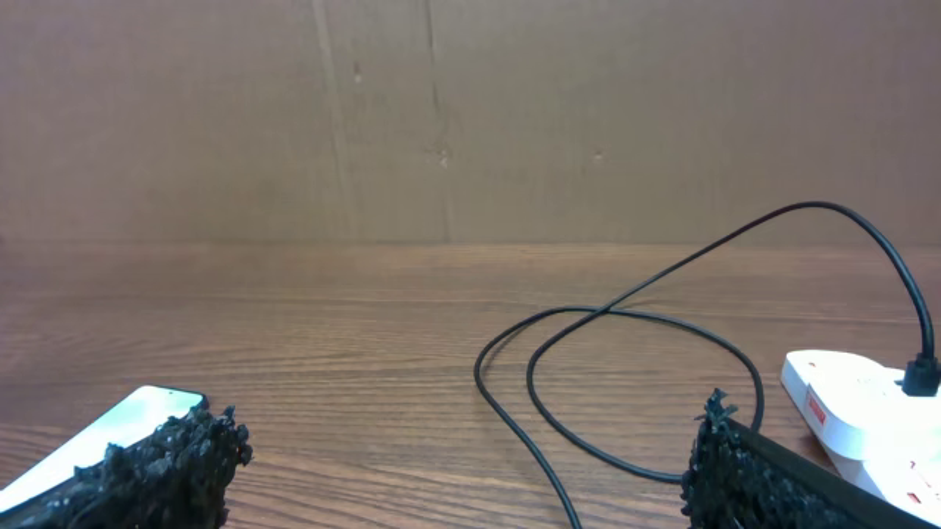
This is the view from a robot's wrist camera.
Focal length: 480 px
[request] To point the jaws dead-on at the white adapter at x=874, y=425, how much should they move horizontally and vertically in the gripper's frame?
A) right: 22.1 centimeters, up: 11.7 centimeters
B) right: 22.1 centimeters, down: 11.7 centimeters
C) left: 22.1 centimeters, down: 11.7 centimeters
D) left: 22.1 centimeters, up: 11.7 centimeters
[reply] B
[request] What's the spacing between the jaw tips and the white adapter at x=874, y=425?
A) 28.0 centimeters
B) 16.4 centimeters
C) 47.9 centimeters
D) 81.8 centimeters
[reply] A
